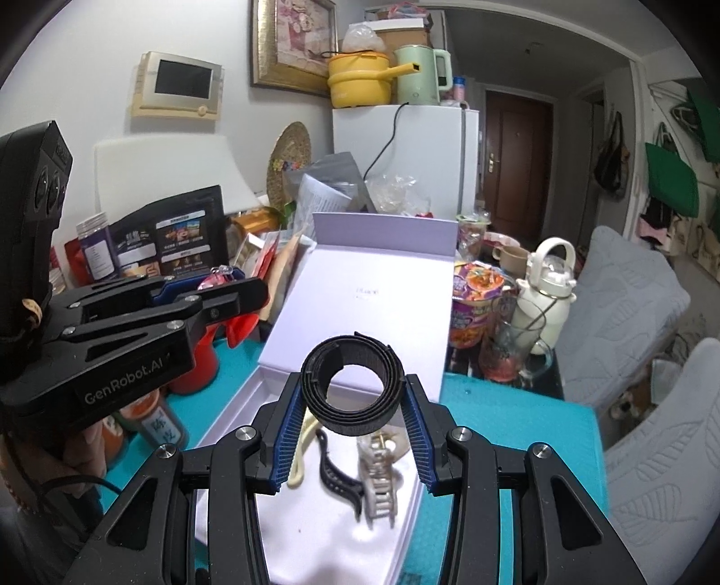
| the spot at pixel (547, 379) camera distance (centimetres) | 36.1 |
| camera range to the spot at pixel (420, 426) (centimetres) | 8.2 |
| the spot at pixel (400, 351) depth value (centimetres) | 31.1 |
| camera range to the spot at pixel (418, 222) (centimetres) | 37.5 |
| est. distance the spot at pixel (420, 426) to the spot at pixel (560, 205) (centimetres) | 359.0 |
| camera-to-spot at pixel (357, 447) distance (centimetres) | 28.0 |
